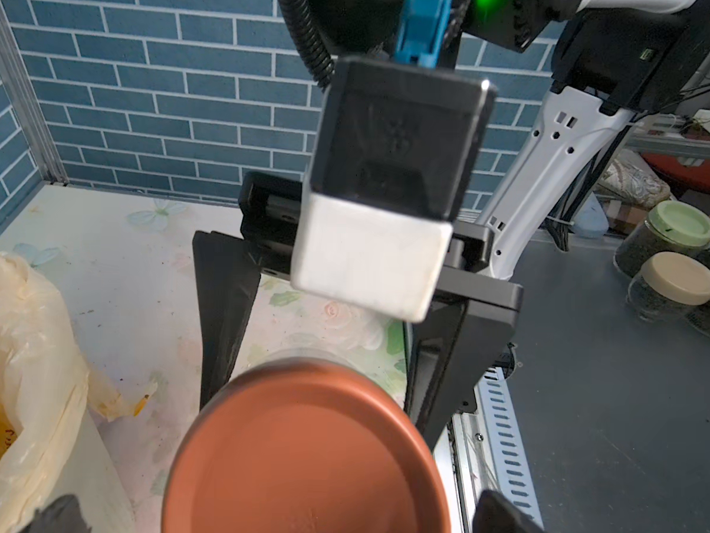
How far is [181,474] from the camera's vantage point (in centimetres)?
9.4

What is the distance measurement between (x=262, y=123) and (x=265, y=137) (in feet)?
0.088

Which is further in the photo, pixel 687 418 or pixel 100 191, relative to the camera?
pixel 100 191

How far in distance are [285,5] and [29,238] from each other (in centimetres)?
71.6

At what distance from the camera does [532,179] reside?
46.1 centimetres

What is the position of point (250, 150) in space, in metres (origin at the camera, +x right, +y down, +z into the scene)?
(-0.209, -0.211, 0.757)

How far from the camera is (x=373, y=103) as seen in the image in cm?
7.0

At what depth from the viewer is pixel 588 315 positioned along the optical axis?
0.719 metres

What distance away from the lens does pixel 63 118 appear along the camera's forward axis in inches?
27.28

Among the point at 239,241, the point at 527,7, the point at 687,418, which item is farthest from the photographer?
the point at 687,418

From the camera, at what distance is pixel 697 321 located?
745mm

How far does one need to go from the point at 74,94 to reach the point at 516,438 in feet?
2.928

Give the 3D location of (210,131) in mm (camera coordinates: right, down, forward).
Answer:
(-282, -243, 726)

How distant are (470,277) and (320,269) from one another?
0.092 metres

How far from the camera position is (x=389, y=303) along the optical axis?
7.7 centimetres

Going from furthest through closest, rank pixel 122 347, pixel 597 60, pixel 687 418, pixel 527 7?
pixel 687 418
pixel 122 347
pixel 597 60
pixel 527 7

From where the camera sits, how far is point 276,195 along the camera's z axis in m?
0.162

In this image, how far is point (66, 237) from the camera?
61.6 cm

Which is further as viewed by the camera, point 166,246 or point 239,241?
point 166,246

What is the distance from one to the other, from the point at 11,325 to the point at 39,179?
75.7 centimetres

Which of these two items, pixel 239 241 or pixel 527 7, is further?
pixel 527 7

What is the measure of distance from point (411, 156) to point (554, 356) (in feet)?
2.137

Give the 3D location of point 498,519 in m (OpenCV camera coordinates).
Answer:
(0.029, 0.051, 0.092)
